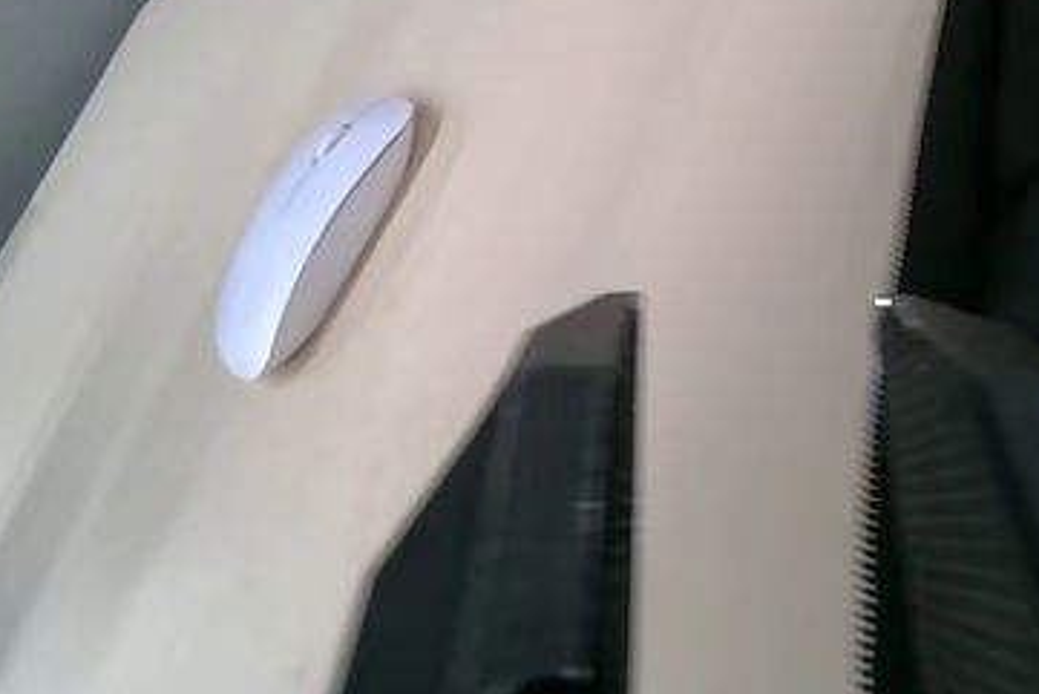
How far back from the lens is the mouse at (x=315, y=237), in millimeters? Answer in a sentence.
From the lens, the mouse at (x=315, y=237) is about 370mm away.

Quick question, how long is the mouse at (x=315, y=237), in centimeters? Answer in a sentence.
Tip to tip, the mouse at (x=315, y=237) measures about 11cm.

